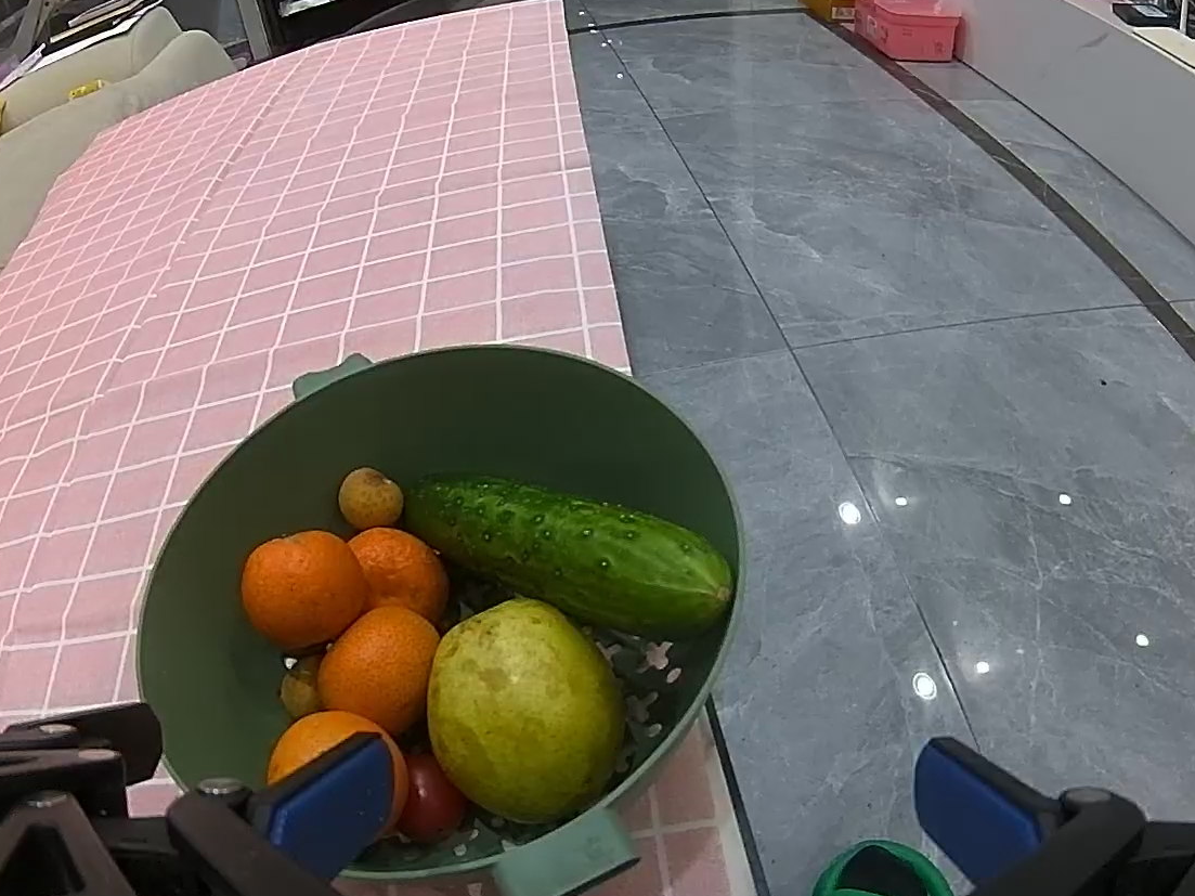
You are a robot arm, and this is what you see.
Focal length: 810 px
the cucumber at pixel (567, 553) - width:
3.4 cm.
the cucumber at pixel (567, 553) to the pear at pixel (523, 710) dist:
4.8 cm.
